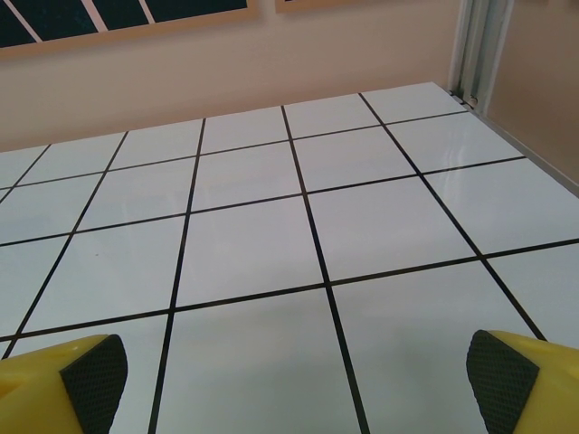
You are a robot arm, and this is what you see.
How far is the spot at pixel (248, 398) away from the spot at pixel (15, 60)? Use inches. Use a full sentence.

The Euclidean distance from the spot at pixel (248, 398) to the spot at pixel (15, 60) measures 17.8 inches.

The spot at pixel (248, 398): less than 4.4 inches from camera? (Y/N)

N

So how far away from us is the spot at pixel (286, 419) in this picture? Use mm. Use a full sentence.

From where the picture was taken, the spot at pixel (286, 419) is about 171 millimeters away.

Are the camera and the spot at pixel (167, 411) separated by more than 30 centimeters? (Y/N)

N

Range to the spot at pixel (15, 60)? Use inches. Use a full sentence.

Along the camera's viewing axis, the spot at pixel (15, 60) is 15.8 inches out.

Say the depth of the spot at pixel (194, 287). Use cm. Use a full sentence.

Looking through the camera, the spot at pixel (194, 287) is about 24.1 centimeters away.

